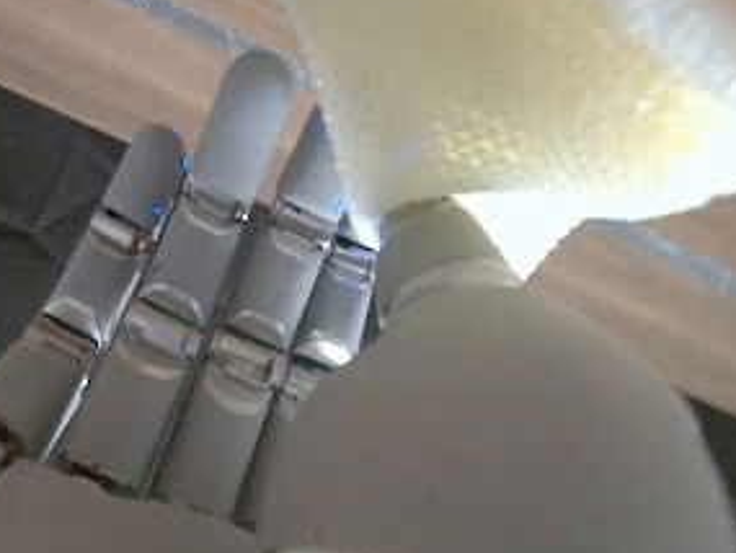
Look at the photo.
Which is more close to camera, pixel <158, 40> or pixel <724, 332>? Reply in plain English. Looks like pixel <158, 40>.
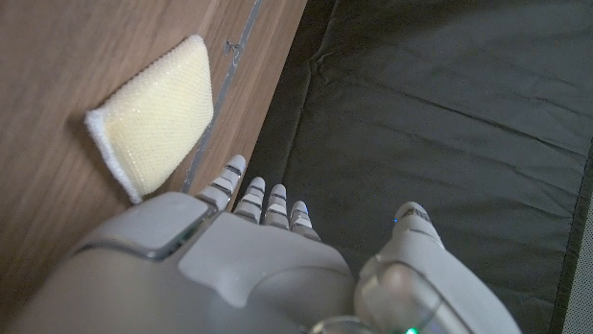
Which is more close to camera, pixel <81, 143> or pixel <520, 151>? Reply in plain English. Looks like pixel <81, 143>.
